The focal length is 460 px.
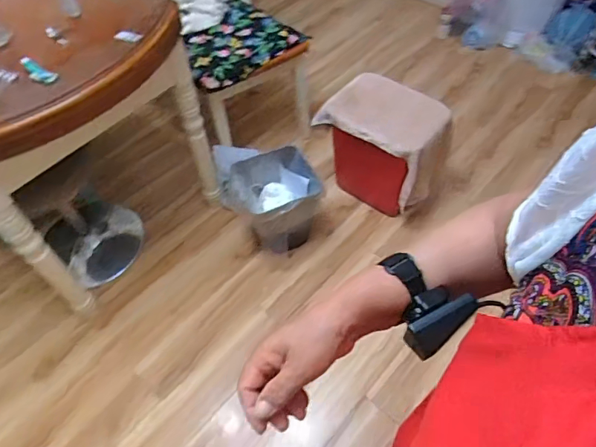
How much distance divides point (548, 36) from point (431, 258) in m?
1.230

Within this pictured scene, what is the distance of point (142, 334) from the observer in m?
1.581

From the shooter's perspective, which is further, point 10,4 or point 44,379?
point 44,379

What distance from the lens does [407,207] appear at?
61.43 inches

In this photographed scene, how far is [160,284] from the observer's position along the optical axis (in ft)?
5.283

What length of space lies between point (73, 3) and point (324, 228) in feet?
3.321

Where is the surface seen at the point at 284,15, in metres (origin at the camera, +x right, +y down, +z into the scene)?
(-0.072, -1.082, 2.384)

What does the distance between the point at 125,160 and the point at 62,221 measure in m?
0.375

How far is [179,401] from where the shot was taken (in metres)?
1.324

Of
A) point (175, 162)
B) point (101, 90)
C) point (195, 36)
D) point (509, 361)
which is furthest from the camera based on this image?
point (175, 162)

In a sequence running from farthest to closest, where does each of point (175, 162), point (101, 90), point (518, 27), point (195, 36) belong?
point (518, 27)
point (175, 162)
point (195, 36)
point (101, 90)

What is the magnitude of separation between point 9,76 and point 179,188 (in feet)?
2.845

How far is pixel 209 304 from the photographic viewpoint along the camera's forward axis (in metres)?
1.473

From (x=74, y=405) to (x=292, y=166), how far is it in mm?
1014

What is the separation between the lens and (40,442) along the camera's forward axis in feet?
4.330

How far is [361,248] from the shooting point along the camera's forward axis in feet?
5.309

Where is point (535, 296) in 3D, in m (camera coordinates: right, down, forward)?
(0.135, 0.042, 0.261)

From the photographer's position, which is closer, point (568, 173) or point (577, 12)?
point (568, 173)

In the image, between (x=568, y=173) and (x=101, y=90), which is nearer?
(x=568, y=173)

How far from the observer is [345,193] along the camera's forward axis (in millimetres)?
1694

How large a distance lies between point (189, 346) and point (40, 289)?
54.6 centimetres

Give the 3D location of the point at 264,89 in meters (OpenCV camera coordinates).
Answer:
(-0.134, -0.531, 1.813)

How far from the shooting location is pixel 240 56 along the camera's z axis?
1530 millimetres
